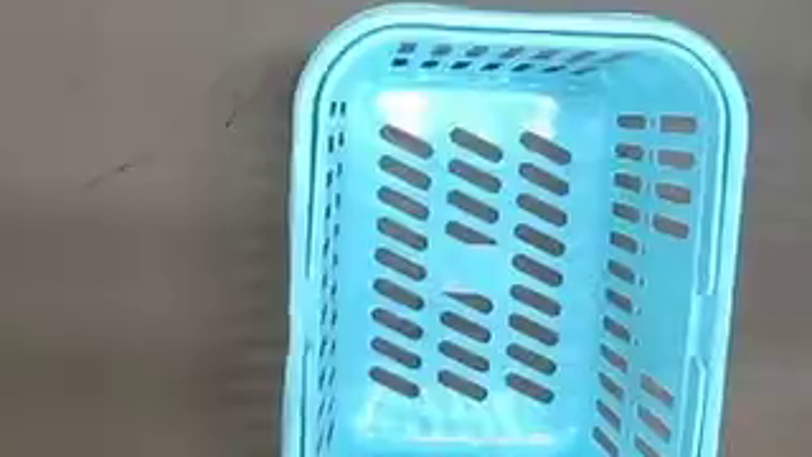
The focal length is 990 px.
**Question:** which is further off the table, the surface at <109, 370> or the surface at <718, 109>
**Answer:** The surface at <718, 109>

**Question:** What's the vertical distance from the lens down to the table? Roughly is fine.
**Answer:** About 0.58 m

